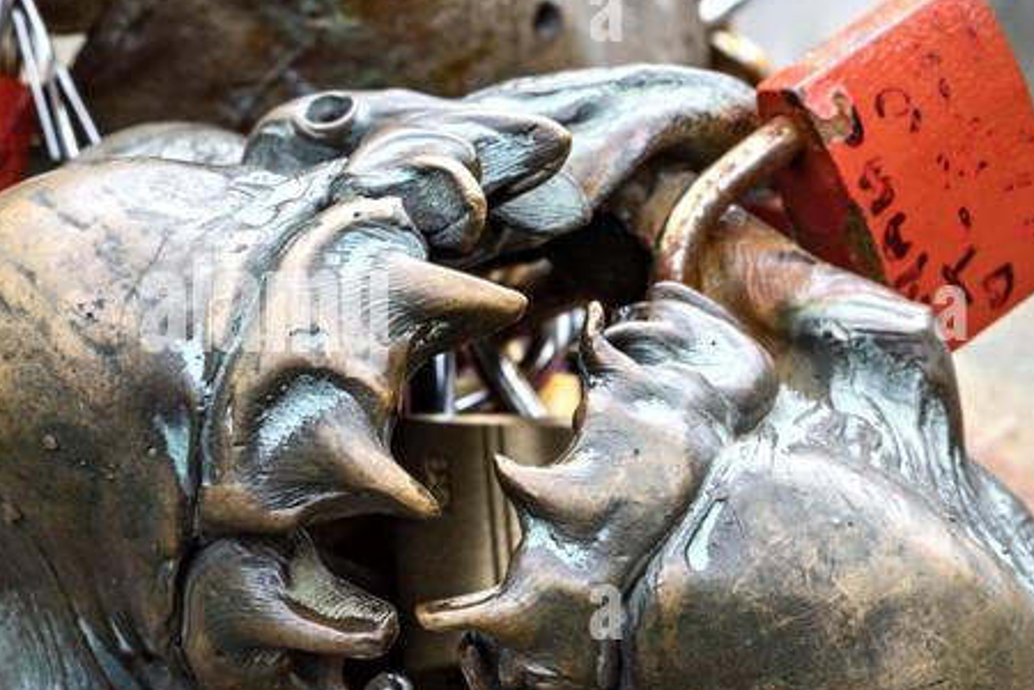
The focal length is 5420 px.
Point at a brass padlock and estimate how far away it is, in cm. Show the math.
Position in the image: (463, 497)
Edges: (414, 675), (499, 348)
Size in pixels = sqrt((499 - 414)^2 + (675 - 348)^2) = 338 px
Actual size ≈ 4.6 cm
Depth = focal length * actual size / size in pixels = 5420 * 4.6 / 338 = 73.8 cm
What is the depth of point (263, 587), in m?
0.716
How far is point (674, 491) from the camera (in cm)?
70.3
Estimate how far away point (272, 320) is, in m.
0.710
